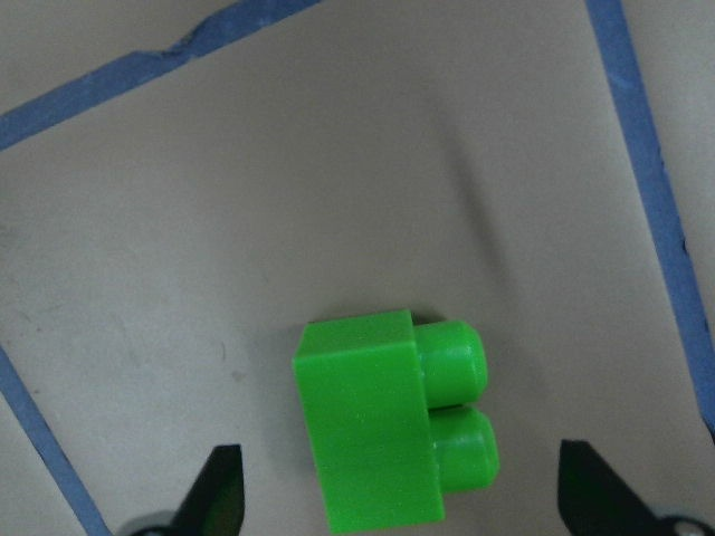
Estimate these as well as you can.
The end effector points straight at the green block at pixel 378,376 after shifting 0.2 inches left and 1.0 inches up.
